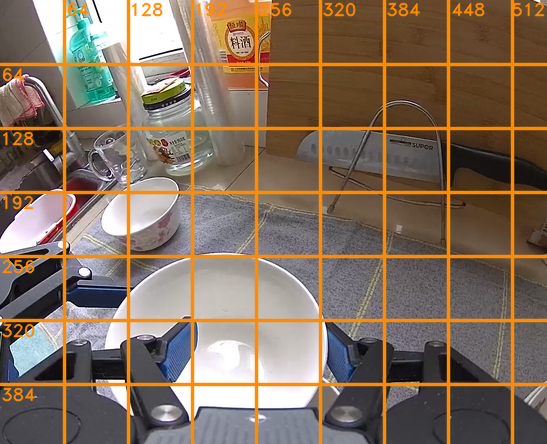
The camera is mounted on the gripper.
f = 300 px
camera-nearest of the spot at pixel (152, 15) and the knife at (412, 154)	the knife at (412, 154)
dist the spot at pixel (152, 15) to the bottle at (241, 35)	14.9 in
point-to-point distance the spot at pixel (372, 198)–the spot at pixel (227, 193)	7.7 in
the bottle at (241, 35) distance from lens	15.3 in
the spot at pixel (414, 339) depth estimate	9.4 in
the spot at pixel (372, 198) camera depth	14.9 in
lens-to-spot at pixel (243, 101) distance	18.3 in
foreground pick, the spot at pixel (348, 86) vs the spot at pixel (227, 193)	the spot at pixel (348, 86)
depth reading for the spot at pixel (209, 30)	13.8 in
